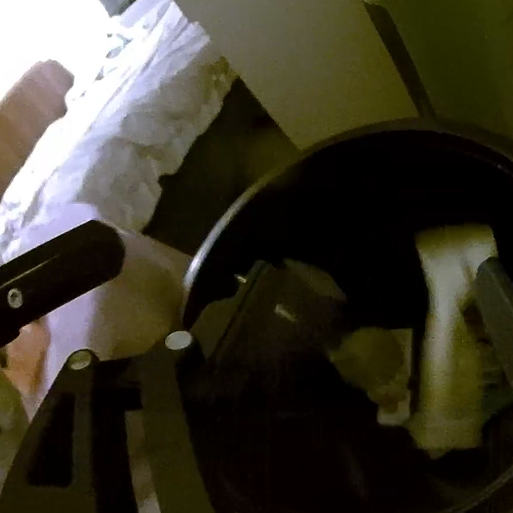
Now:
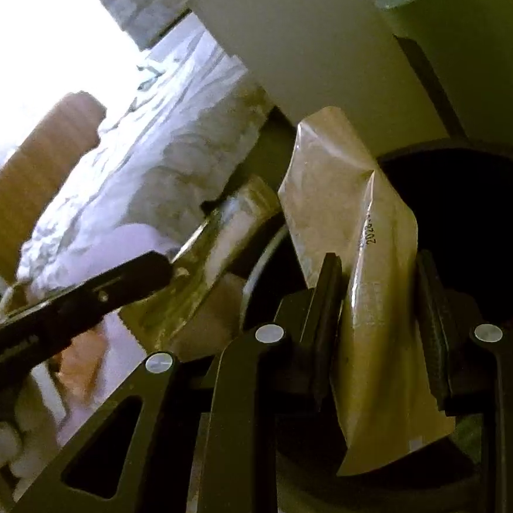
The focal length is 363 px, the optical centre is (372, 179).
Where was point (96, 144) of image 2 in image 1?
[63, 113]
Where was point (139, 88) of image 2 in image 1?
[107, 56]
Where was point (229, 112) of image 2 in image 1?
[190, 81]
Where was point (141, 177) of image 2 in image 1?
[97, 149]
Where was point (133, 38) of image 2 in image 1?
[103, 5]
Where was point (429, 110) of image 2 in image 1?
[398, 84]
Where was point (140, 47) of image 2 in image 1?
[110, 13]
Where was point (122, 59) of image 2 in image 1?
[91, 26]
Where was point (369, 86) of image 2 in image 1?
[336, 56]
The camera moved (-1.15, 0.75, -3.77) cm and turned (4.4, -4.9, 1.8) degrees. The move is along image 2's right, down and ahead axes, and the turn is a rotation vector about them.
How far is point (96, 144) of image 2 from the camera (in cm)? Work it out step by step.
Match in image 1: (63, 113)
Lens distortion: too large to triangulate
Depth ~ 222.1 cm
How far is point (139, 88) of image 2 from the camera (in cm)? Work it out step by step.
Match in image 1: (107, 56)
Lens distortion: too large to triangulate
Depth ~ 213.6 cm
